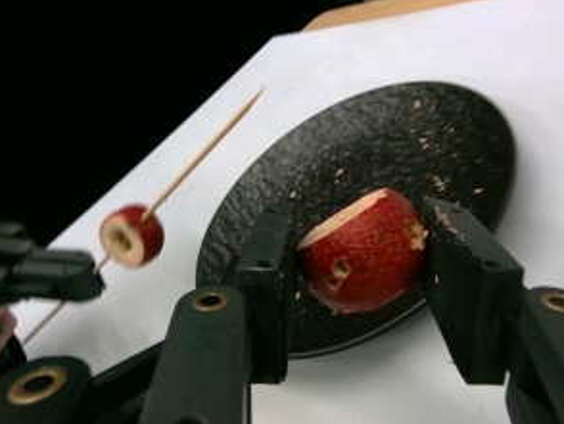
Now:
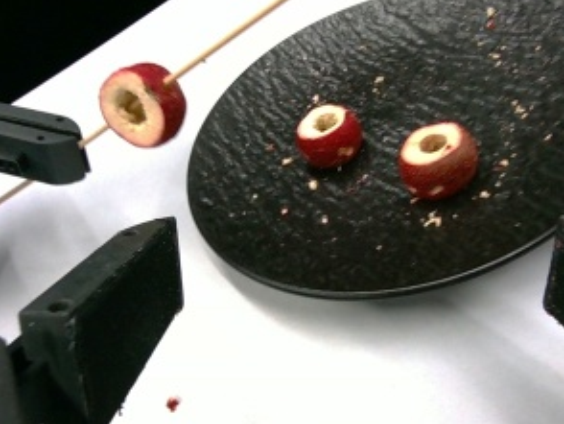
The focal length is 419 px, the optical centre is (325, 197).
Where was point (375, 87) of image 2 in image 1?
[336, 178]
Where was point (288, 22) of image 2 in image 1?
[275, 129]
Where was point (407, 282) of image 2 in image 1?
[349, 338]
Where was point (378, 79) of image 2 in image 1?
[339, 171]
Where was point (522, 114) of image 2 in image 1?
[441, 187]
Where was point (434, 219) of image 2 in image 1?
hidden
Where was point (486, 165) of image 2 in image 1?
hidden
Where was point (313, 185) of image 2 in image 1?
hidden
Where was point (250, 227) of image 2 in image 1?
hidden
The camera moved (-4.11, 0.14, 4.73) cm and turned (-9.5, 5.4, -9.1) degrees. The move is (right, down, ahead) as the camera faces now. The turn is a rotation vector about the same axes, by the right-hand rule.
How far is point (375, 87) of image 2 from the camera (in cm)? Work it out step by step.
Same point in image 1: (336, 178)
Lens distortion: small
Corrected for the turn = (336, 178) rotated by (9.5, -5.4, 9.1) degrees = (305, 106)
Parallax in x = 305 - 375 = -70 px
Pixels from centre = 305 - 325 = -20 px
Depth = (focal length * move right - pixels from centre * move ahead) / parallax = (419 * (-4.11) - (-20) * 4.73) / (-70) = (-1722.09 - (-94.6)) / (-70) = -1627.49 / (-70) = 23.2 cm
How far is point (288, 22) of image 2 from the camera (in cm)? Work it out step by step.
Same point in image 1: (275, 129)
Lens distortion: small
Corrected for the turn = (275, 129) rotated by (9.5, -5.4, 9.1) degrees = (249, 43)
Parallax in x = 249 - 288 = -39 px
Pixels from centre = 249 - 325 = -76 px
Depth = (focal length * move right - pixels from centre * move ahead) / parallax = (419 * (-4.11) - (-76) * 4.73) / (-39) = (-1722.09 - (-359.48)) / (-39) = -1362.61 / (-39) = 34.9 cm
